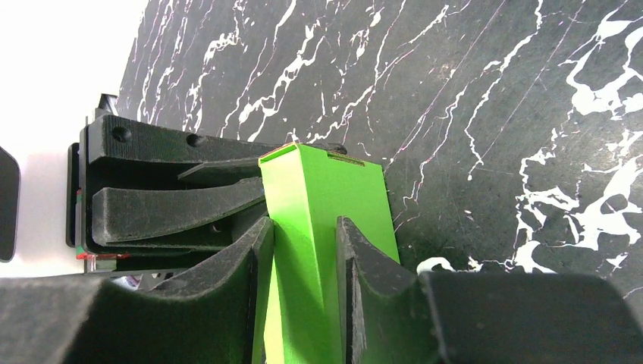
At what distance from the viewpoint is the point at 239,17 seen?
323 millimetres

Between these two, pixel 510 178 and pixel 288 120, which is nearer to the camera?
pixel 510 178

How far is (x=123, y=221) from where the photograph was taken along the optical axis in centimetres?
13.3

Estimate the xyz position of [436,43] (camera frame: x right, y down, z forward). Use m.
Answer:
(0.065, -0.081, 0.187)

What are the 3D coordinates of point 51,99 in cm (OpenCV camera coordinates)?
(-45.0, -14.3, 54.2)

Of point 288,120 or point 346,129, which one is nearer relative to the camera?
point 346,129

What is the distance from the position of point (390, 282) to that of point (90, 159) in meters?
0.14

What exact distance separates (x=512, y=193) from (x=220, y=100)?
28.1 cm

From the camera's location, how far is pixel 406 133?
19.7 centimetres

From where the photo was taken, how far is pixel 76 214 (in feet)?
0.46

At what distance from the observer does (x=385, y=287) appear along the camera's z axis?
68 millimetres

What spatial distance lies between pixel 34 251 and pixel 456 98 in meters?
0.21

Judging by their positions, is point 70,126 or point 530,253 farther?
point 70,126

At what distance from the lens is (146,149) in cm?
15.0

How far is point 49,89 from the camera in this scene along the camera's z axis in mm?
529

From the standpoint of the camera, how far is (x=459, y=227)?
17.3cm

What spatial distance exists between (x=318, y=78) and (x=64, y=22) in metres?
0.48

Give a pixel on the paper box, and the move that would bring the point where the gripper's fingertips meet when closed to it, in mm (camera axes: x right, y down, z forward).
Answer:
[321, 181], offset (8, -19, 3)
